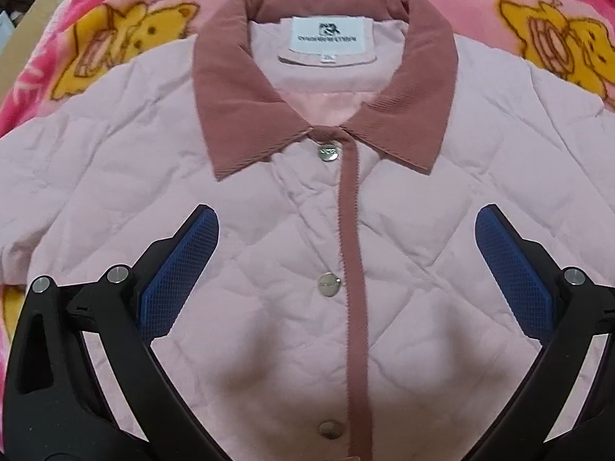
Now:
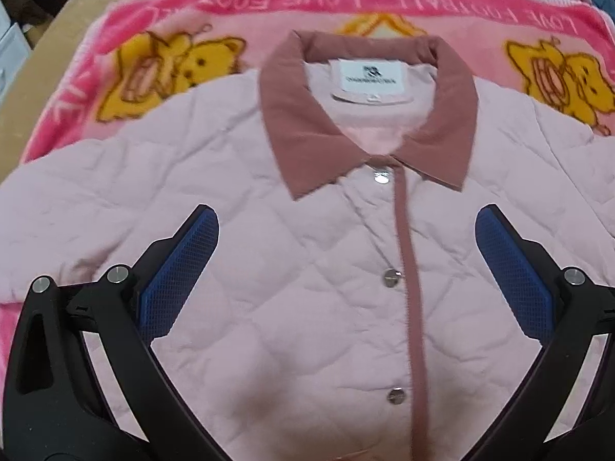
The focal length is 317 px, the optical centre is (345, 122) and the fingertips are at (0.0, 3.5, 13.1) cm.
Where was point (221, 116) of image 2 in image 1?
[153, 84]
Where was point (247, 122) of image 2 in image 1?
[178, 90]
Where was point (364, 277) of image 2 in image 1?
[294, 281]
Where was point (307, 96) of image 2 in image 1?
[244, 57]
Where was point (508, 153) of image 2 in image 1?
[495, 127]
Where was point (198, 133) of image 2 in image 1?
[129, 105]
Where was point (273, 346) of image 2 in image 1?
[188, 355]
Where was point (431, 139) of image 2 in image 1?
[392, 106]
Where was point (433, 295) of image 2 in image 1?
[384, 311]
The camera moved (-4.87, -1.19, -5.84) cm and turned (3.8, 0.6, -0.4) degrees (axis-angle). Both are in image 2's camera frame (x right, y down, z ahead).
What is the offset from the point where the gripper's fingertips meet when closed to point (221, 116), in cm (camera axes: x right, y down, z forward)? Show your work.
In image 1: (153, 84)
Lens distortion: too large to triangulate
Depth ~ 30.2 cm
Right of the camera ~ -12.5 cm
Down from the camera ~ -0.7 cm
From the fingertips = (right, down, depth) - fingertips = (-12.5, -0.7, 30.2) - (0.0, 3.5, 13.1) = (-12.5, -4.2, 17.1) cm
Between the fingers? no
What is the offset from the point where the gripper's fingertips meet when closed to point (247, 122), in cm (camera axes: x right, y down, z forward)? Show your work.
In image 1: (178, 90)
Lens distortion: too large to triangulate
Depth ~ 30.0 cm
Right of the camera ~ -9.5 cm
Down from the camera ~ -0.1 cm
From the fingertips = (right, down, depth) - fingertips = (-9.5, -0.1, 30.0) - (0.0, 3.5, 13.1) = (-9.5, -3.6, 16.9) cm
Between the fingers? no
